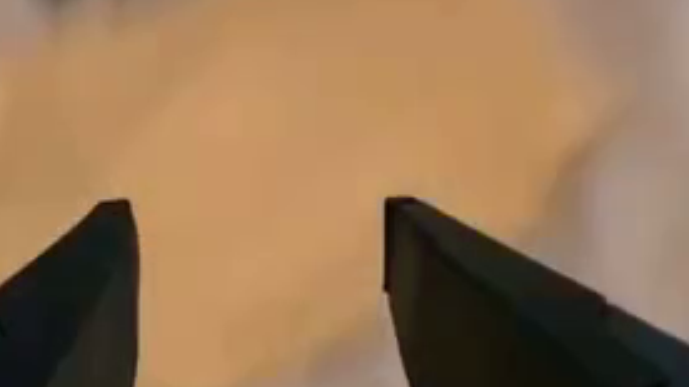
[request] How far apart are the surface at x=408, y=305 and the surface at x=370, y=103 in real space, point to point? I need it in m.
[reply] 0.318 meters
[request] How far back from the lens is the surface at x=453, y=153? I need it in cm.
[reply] 41.7 centimeters
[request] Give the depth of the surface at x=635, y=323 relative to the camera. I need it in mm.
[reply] 79 millimeters
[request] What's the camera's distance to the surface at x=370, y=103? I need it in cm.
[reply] 41.4 centimeters
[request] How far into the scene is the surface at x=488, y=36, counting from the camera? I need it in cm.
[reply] 42.9 centimeters
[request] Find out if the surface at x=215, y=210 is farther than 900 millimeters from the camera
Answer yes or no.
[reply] no
